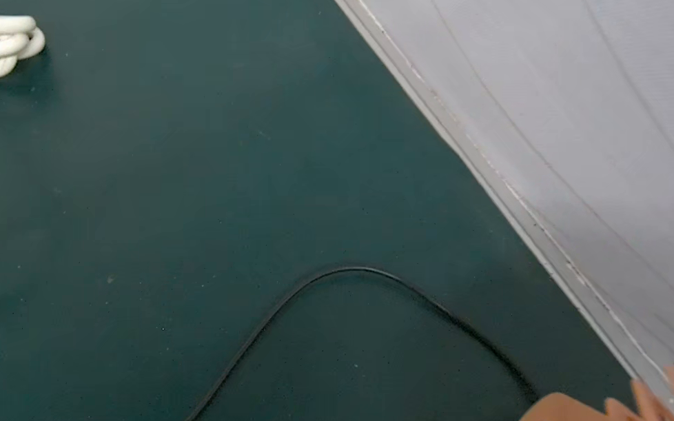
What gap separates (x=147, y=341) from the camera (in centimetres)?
19.7

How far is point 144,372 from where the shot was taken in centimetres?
18.9

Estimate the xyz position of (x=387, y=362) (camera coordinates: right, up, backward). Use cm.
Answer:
(2.2, -6.7, -22.1)

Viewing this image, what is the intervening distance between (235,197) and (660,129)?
0.21m

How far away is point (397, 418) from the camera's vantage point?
20.7 cm

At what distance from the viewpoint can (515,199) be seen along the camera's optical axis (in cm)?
34.6

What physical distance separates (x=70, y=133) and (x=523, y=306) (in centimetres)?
26.0

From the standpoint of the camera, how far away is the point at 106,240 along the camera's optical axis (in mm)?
218

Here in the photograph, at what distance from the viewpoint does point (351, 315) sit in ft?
0.75

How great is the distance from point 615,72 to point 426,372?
17.5cm

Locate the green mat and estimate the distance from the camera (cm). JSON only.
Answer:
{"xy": [160, 127], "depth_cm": 26.5}

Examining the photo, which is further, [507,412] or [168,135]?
[168,135]

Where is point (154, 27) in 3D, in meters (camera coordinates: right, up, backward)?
(-0.125, 0.116, -0.308)

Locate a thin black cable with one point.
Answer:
(231,371)

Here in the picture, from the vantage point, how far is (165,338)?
0.20 meters

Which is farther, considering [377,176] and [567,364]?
[377,176]

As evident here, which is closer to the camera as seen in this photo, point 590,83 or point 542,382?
point 542,382

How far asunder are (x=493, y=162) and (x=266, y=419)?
9.65 inches

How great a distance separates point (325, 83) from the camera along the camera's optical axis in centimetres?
31.4
